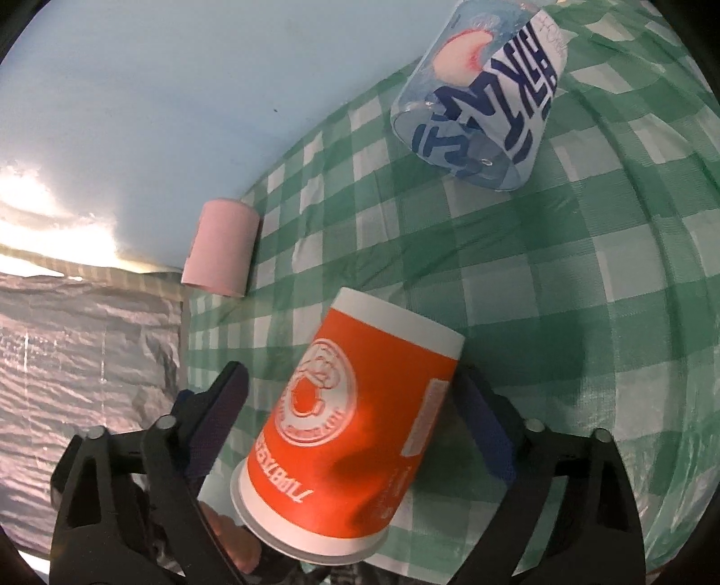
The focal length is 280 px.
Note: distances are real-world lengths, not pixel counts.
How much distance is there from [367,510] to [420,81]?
0.169 m

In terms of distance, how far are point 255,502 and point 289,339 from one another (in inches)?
5.74

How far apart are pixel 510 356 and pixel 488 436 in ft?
0.160

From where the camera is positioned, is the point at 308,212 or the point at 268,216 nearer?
the point at 308,212

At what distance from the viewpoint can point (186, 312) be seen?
49.3 cm

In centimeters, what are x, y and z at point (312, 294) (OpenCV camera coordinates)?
(-2.9, 0.2, 21.4)

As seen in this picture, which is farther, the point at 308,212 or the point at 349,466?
the point at 308,212

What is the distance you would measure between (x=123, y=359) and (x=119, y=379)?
0.051 metres

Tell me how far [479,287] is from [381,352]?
67 mm

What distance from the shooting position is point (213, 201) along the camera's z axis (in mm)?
259

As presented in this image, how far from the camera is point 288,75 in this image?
8.01 inches

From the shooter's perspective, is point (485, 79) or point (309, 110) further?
point (309, 110)

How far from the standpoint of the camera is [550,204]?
103mm

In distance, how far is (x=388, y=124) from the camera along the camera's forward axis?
191mm

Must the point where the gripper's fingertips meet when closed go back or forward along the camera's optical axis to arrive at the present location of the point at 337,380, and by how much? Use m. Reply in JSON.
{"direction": "back", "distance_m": 0.036}

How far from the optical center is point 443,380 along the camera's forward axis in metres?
0.095

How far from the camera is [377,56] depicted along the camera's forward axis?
0.186 meters

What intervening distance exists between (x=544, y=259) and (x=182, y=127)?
36.5 centimetres

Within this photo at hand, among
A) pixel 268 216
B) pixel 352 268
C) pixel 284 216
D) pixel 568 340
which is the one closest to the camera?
pixel 568 340

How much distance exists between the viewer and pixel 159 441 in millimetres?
58

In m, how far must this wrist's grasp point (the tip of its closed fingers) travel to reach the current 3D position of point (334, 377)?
0.037

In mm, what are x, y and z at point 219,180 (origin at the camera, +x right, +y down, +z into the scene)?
(-188, -162, 348)

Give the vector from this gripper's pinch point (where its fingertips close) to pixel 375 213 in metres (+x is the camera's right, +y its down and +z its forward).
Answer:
(0.016, -0.090, 0.054)

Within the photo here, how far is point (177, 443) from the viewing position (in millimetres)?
63

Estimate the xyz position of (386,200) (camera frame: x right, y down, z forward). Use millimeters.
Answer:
(25, -62, 178)

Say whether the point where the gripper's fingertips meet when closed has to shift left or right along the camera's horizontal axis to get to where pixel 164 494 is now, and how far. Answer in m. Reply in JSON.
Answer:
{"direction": "left", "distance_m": 0.045}

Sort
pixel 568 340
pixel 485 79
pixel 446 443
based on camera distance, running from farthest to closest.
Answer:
pixel 446 443 > pixel 568 340 > pixel 485 79
